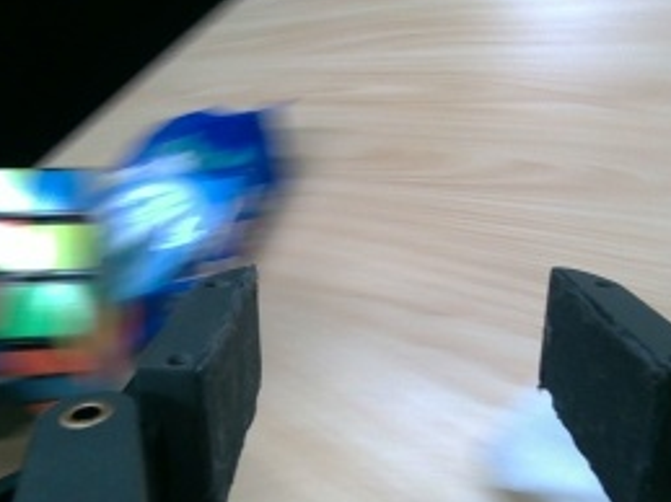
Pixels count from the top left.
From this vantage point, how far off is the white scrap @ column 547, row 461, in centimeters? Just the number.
17.8
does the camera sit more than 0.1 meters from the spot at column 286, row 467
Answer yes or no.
yes
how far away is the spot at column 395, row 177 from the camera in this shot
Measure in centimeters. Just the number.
31.6
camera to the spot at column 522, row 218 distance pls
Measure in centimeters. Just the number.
25.5
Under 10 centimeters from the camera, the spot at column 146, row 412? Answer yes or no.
yes
